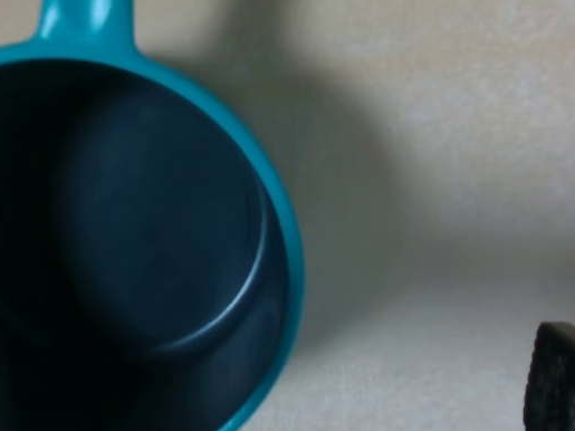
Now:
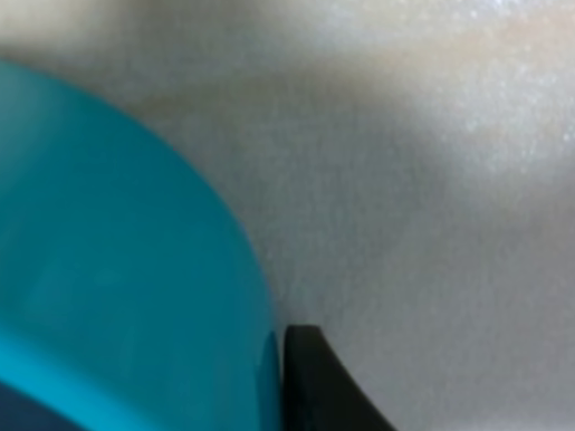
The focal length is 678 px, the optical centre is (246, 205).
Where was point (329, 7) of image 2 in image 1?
[283, 56]
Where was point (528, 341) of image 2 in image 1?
[401, 250]
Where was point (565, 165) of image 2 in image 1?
[408, 142]
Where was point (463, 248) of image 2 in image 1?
[359, 189]
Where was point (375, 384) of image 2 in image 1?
[314, 277]
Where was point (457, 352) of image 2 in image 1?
[360, 256]
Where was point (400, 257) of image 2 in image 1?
[324, 193]
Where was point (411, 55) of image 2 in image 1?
[324, 81]
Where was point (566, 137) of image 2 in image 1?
[407, 126]
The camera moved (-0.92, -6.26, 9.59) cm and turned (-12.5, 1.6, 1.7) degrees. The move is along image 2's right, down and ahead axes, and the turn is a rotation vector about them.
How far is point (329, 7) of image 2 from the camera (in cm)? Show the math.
Match in image 1: (283, 56)
Lens distortion: small
With the camera's turn undone = (283, 56) rotated by (12.5, -1.6, -1.7) degrees = (259, -110)
Disparity in y = -110 − 7 = -117 px
Pixels from centre = -110 − 205 = -315 px
Depth = (focal length × move down − pixels from centre × move ahead) / disparity = (678 × (-6.26) − (-315) × 9.59) / (-117) = (-4244.28 − (-3020.85)) / (-117) = -1223.43 / (-117) = 10.5 cm
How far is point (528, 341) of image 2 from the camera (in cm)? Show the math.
Match in image 1: (401, 250)
Lens distortion: small
With the camera's turn undone = (401, 250) rotated by (12.5, -1.6, -1.7) degrees = (382, 97)
Disparity in y = 97 − 341 = -244 px
Pixels from centre = 97 − 205 = -108 px
Depth = (focal length × move down − pixels from centre × move ahead) / disparity = (678 × (-6.26) − (-108) × 9.59) / (-244) = (-4244.28 − (-1035.72)) / (-244) = -3208.56 / (-244) = 13.1 cm
